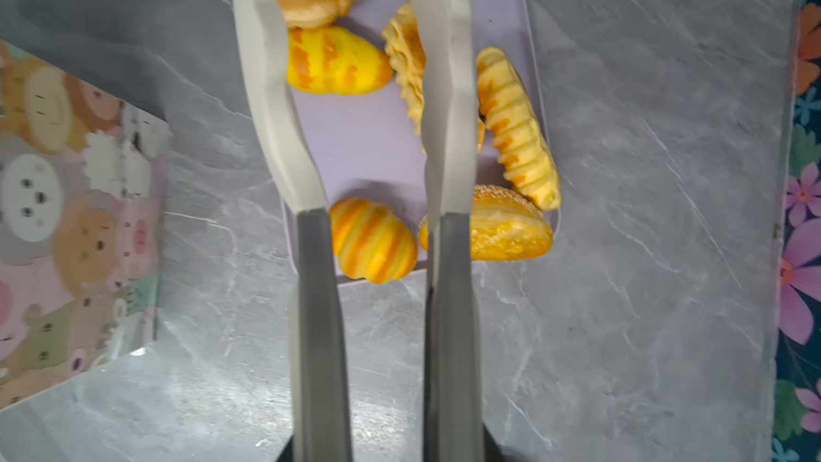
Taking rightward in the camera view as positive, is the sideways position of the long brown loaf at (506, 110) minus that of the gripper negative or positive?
Positive
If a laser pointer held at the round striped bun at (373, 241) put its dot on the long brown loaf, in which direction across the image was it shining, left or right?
Right
